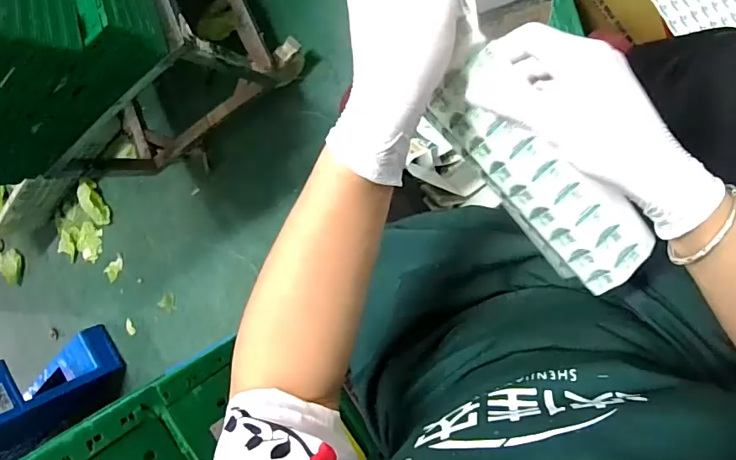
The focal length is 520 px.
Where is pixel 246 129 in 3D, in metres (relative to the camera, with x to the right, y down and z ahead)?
(-0.313, -0.252, 1.273)

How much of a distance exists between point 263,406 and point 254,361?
0.031 m

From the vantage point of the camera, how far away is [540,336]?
406mm

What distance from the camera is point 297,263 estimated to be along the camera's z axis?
1.044 feet

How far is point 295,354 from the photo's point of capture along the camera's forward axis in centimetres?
32.8

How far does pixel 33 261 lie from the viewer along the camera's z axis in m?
1.478

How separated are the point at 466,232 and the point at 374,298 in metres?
0.125

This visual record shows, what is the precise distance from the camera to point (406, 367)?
531 millimetres

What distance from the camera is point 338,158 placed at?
0.293 m

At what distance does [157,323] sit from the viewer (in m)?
1.403

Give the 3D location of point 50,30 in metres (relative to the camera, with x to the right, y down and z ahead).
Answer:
(-0.406, -0.244, 0.522)

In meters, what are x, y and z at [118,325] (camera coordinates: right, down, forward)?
(-0.768, 0.273, 1.424)

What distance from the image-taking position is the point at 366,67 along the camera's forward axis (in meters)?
0.283

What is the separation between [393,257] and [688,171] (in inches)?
14.64

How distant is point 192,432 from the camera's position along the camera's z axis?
0.463m
